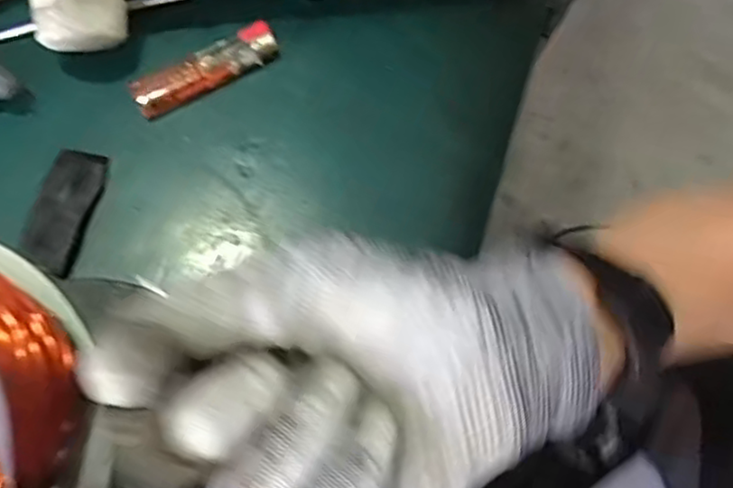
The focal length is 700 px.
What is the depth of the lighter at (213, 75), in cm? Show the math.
Edge pixels: (136, 104), (274, 35)
Real size ≈ 9.0 cm
Size in the image = √((274 - 136)² + (104 - 35)²) = 154 px
Depth = focal length × real size / size in the image = 700 × 9.0 / 154 = 40.9 cm
